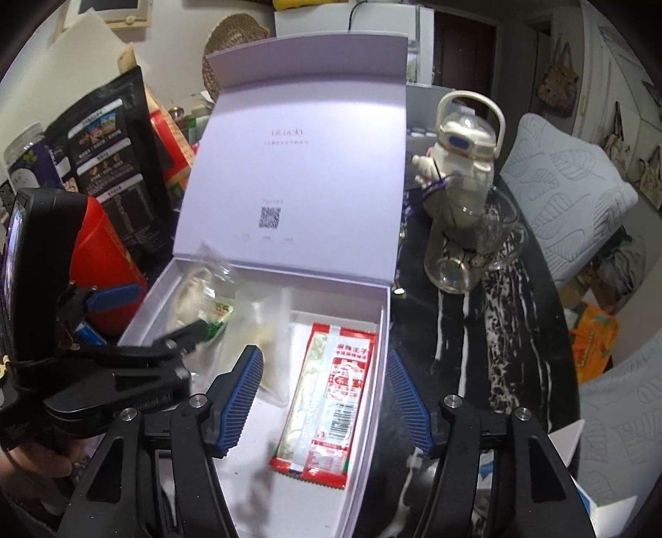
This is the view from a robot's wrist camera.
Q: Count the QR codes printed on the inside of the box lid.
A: There is one QR code.
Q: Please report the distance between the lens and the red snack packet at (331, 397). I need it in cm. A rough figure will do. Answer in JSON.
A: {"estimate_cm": 19}
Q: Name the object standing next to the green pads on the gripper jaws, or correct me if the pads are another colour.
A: The gripper pads are blue, not green.
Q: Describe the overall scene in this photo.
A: A cluttered dark marbled table holds an open pale box with a red and white packet and some clear plastic bags inside. Black gripper jaws with blue pads reach in from the bottom, and a hand and a black device are visible at the left. Glassware stands to the right of the box, with chairs in patterned pale covers beyond the table.
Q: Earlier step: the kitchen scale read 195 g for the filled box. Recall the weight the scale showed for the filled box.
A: 195 g
